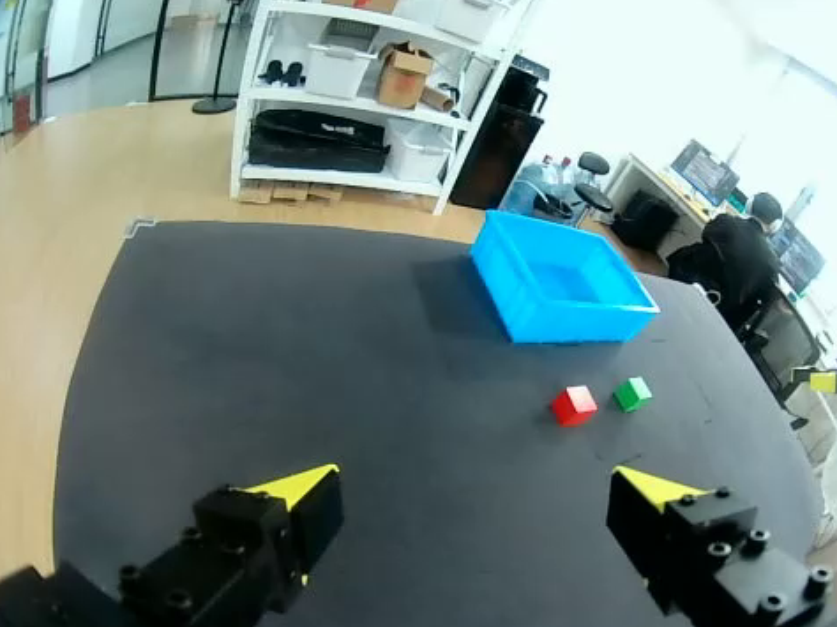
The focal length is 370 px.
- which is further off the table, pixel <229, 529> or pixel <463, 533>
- pixel <229, 529>
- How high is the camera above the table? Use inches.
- approximately 10.6 in
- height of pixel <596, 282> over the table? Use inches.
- approximately 0.6 in
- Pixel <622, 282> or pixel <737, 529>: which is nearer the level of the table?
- pixel <622, 282>
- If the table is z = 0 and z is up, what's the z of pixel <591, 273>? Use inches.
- approximately 0.7 in
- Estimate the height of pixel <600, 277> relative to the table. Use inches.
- approximately 1.1 in
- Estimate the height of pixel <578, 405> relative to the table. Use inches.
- approximately 1.1 in
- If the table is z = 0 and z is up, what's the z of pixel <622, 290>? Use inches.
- approximately 1.7 in
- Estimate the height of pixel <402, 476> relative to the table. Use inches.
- approximately 0.0 in
